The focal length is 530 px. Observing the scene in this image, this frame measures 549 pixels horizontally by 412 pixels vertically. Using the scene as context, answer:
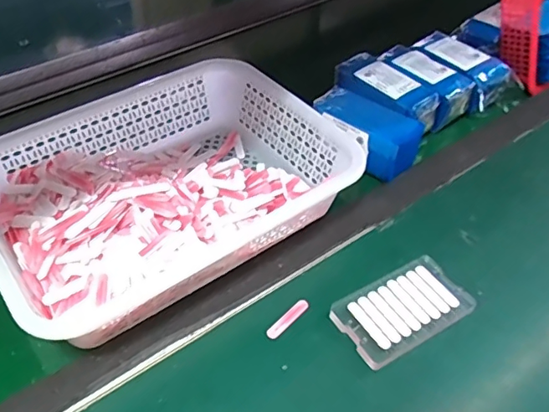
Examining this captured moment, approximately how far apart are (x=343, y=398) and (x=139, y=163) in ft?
1.144

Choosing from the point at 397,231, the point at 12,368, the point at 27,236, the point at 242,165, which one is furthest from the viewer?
the point at 242,165

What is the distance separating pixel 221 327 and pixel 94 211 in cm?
16.5

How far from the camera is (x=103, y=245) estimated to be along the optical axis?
47.9cm

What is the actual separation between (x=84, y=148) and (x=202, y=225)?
19.1 centimetres

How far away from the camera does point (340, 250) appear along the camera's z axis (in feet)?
1.802

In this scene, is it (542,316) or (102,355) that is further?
(542,316)

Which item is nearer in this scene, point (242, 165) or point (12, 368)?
point (12, 368)

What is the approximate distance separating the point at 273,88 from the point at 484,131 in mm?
296

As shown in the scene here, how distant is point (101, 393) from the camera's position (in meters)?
0.430

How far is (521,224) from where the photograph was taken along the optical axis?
594 millimetres

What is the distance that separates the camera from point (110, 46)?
828 mm

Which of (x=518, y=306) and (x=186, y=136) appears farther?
(x=186, y=136)

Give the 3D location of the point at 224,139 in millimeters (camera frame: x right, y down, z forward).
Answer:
(-64, -86, 679)

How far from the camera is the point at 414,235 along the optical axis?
568 mm

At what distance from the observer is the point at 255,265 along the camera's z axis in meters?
0.529

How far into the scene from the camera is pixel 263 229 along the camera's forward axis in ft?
1.712

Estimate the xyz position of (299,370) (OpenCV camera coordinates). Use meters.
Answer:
(0.021, 0.142, 0.457)

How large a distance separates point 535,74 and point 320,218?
1.338 ft

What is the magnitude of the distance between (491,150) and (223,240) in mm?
374

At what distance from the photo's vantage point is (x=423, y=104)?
0.668 meters

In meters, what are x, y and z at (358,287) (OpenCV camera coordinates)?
(0.083, 0.080, 0.527)

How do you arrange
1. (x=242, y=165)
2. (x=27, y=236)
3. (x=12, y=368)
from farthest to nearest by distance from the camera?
(x=242, y=165)
(x=27, y=236)
(x=12, y=368)
